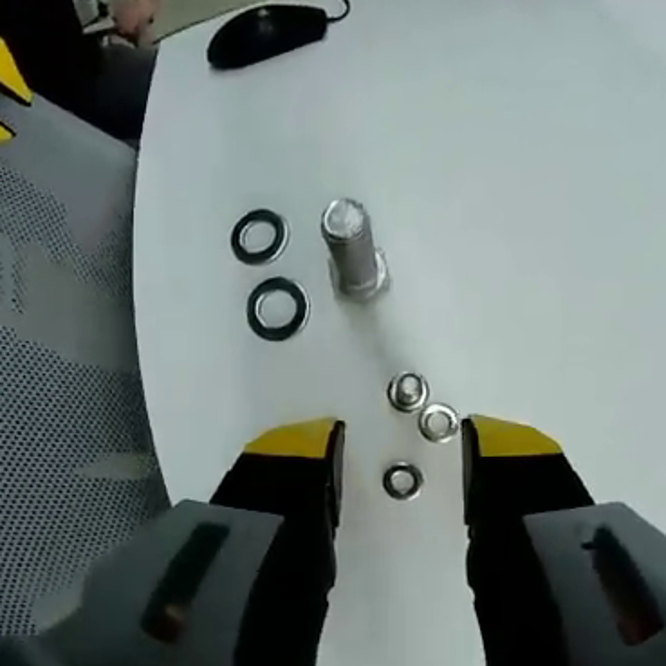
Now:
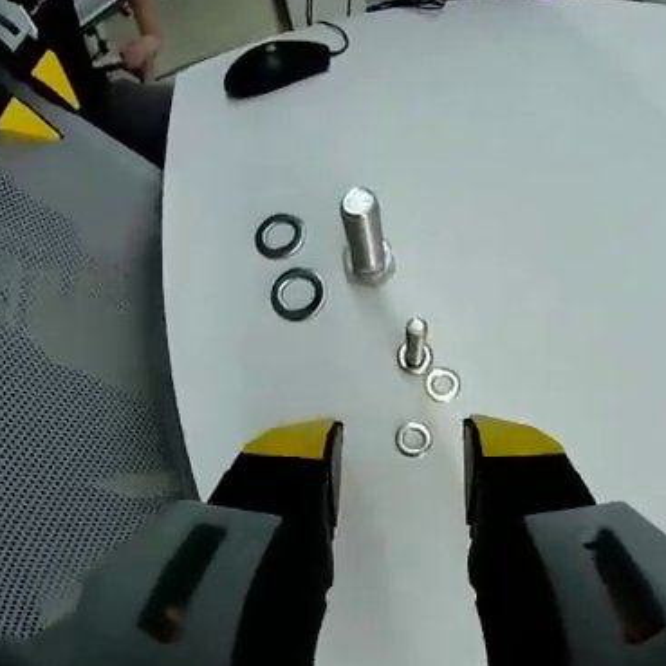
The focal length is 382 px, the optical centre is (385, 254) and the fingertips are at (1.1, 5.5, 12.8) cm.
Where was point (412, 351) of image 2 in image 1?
[405, 390]
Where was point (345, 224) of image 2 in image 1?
[329, 243]
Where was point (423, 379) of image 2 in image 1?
[417, 417]
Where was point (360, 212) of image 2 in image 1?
[344, 234]
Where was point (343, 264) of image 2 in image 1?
[330, 277]
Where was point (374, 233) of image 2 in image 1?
[363, 253]
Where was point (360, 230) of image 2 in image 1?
[345, 252]
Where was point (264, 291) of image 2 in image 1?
[240, 303]
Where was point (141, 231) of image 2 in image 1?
[115, 218]
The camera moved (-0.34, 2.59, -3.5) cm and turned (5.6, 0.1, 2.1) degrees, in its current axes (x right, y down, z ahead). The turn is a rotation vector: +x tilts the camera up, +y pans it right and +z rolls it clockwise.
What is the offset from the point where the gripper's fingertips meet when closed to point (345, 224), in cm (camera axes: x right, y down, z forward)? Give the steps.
In image 1: (329, 243)
Lens distortion: small
With the camera's turn undone = (329, 243) rotated by (-5.6, -0.1, -2.1) degrees = (329, 282)
Parallax in y = 282 - 224 = 58 px
Pixels from centre = 282 - 254 = 28 px
Depth = (focal length * move down - pixels from centre * move ahead) / parallax = (382 * 2.59 - 28 * (-3.5)) / 58 = (989.38 - (-98)) / 58 = 1087.38 / 58 = 18.7 cm
Right of the camera = (x - centre x) * depth / focal length = (345 - 385) * 18.7 / 382 = -2.0 cm
Down from the camera = (y - centre y) * depth / focal length = (224 - 254) * 18.7 / 382 = -1.5 cm
From the fingertips = (right, down, depth) - fingertips = (-2.0, -1.5, 18.7) - (1.1, 5.5, 12.8) = (-3.1, -7.0, 5.9) cm
Between the fingers? no
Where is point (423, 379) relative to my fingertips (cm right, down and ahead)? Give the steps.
In image 1: (417, 417)
Lens distortion: small
With the camera's turn undone = (417, 417) rotated by (-5.6, -0.1, -2.1) degrees = (425, 462)
Parallax in y = 462 - 379 = 83 px
Pixels from centre = 462 - 254 = 208 px
Depth = (focal length * move down - pixels from centre * move ahead) / parallax = (382 * 2.59 - 208 * (-3.5)) / 83 = (989.38 - (-728)) / 83 = 1717.38 / 83 = 20.7 cm
Right of the camera ≈ 2.2 cm
Down from the camera ≈ 7.1 cm
From the fingertips = (right, down, depth) - fingertips = (2.2, 7.1, 20.7) - (1.1, 5.5, 12.8) = (1.1, 1.6, 7.9) cm
Between the fingers? no
